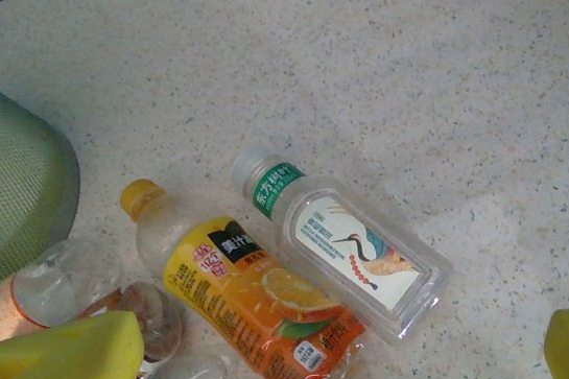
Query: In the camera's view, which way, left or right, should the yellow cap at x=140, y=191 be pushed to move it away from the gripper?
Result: left
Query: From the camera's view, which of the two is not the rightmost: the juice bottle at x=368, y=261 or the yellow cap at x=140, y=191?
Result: the yellow cap
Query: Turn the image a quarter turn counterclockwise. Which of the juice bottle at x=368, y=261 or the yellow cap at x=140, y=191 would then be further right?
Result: the juice bottle
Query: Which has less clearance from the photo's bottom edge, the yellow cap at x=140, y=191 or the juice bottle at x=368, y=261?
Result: the juice bottle
